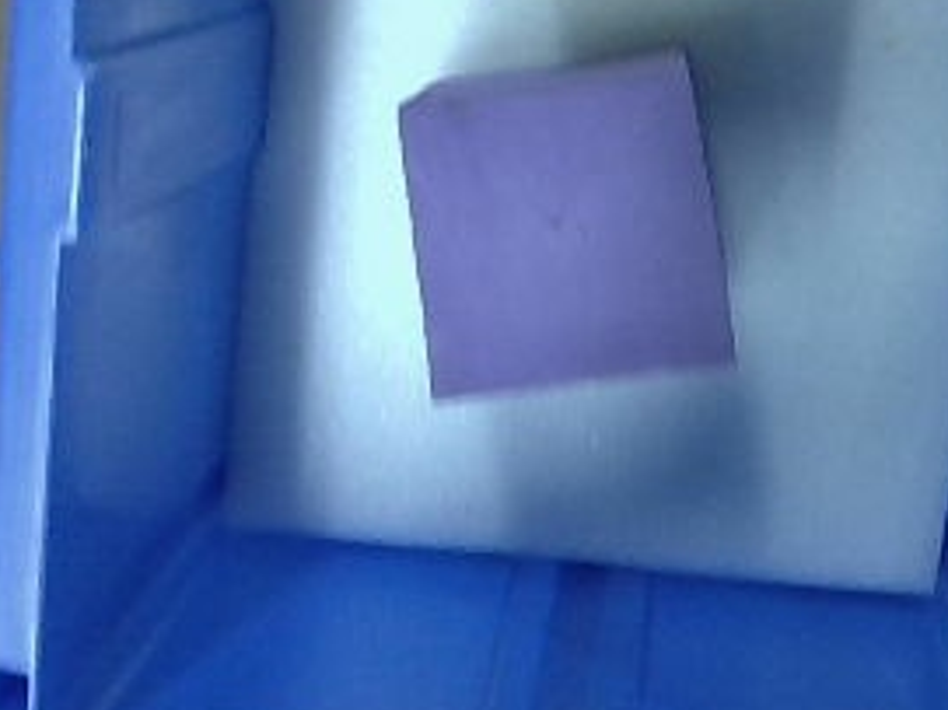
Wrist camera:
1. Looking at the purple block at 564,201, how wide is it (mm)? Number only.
59
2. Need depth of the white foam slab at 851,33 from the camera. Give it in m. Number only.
0.367
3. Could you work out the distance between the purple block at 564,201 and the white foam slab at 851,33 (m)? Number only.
0.089
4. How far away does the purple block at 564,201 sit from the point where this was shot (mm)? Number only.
315
